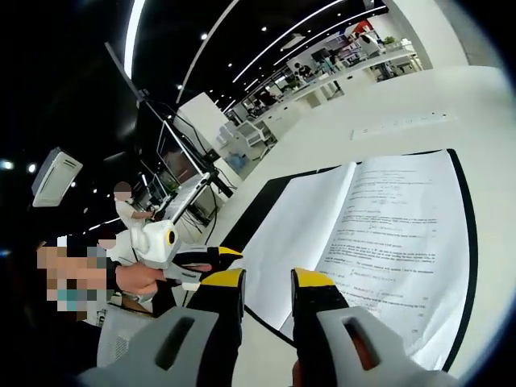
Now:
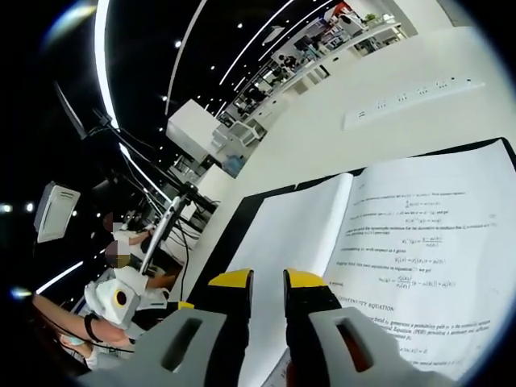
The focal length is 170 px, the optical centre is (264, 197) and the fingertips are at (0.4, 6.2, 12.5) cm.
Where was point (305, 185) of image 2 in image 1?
[323, 171]
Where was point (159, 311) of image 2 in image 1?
[198, 254]
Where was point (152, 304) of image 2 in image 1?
[192, 248]
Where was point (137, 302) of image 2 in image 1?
[179, 245]
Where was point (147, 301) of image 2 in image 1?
[186, 246]
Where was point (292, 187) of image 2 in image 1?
[314, 172]
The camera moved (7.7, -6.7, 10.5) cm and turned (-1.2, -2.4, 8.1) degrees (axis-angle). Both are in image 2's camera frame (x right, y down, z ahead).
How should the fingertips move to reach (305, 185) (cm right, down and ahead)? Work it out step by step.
Match in image 1: (323, 171)
Lens distortion: too large to triangulate
Estimated depth ≈ 24.4 cm
Right of the camera = (x − centre x) × depth ÷ focal length = (305 − 264) × 24.4 ÷ 170 = 5.9 cm
Down from the camera = (y − centre y) × depth ÷ focal length = (185 − 197) × 24.4 ÷ 170 = -1.7 cm
Offset = (right, down, depth) − fingertips = (5.9, -1.7, 24.4) − (0.4, 6.2, 12.5) = (5.5, -7.9, 11.9) cm
Between the fingers? no
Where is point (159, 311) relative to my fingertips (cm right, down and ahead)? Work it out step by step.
Match in image 1: (198, 254)
Lens distortion: too large to triangulate
Estimated depth ≈ 19.5 cm
Right of the camera ≈ -17.7 cm
Down from the camera ≈ 19.2 cm
Offset = (right, down, depth) − fingertips = (-17.7, 19.2, 19.5) − (0.4, 6.2, 12.5) = (-18.1, 13.0, 7.0) cm
Between the fingers? no
